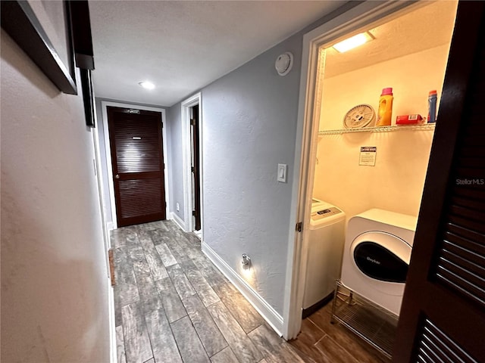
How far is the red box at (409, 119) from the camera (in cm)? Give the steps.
Opposite edges: (395, 121), (423, 119)
Physical span ≈ 20.8 cm
Span in pixels = √((423 - 395)² + (121 - 119)²) = 28 px
Focal length ≈ 200 px
Distance from the camera = focal length · physical span / span in pixels = 200 · 20.8 / 28 = 148.6 cm
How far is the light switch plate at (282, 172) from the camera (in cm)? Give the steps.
Opposite edges: (282, 163), (281, 182)
Physical span ≈ 13.4 cm
Span in pixels = √((282 - 281)² + (182 - 163)²) = 19 px
Distance from the camera = focal length · physical span / span in pixels = 200 · 13.4 / 19 = 141.1 cm
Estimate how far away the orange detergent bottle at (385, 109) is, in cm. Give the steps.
Opposite edges: (386, 87), (383, 126)
Physical span ≈ 32.3 cm
Span in pixels = √((386 - 383)² + (126 - 87)²) = 39 px
Distance from the camera = focal length · physical span / span in pixels = 200 · 32.3 / 39 = 165.6 cm
